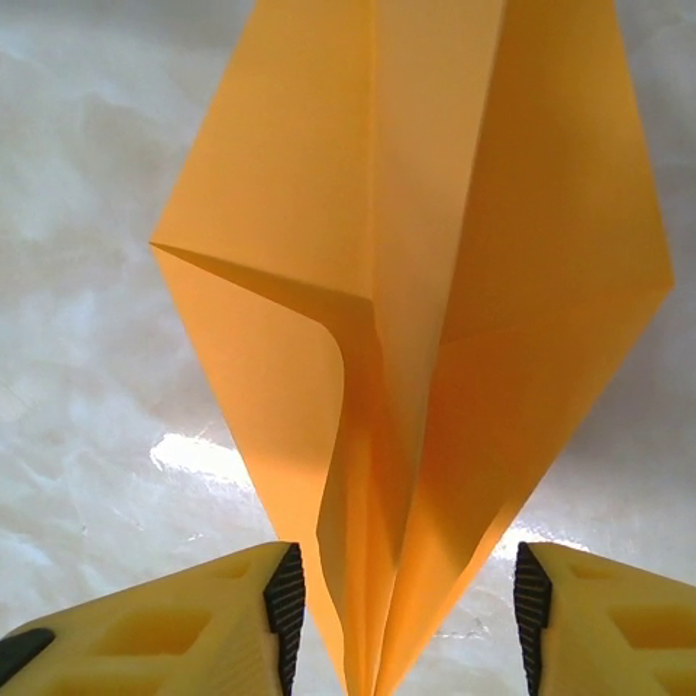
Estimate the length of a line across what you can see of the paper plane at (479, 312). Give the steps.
Physical size ≈ 10.3 cm
Edges: (208, 375), (670, 268)
Size in pixels = √((670 - 208)² + (375 - 268)²) = 474 px
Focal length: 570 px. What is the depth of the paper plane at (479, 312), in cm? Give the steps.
Depth = focal length × physical size / size in pixels = 570 × 10.3 / 474 = 12.4 cm
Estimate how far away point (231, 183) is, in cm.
12.5
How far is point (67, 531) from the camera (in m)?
0.16
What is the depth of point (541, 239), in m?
0.11
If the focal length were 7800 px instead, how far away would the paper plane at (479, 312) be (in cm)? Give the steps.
Depth = focal length × physical size / size in pixels = 7800 × 10.3 / 474 = 169.5 cm
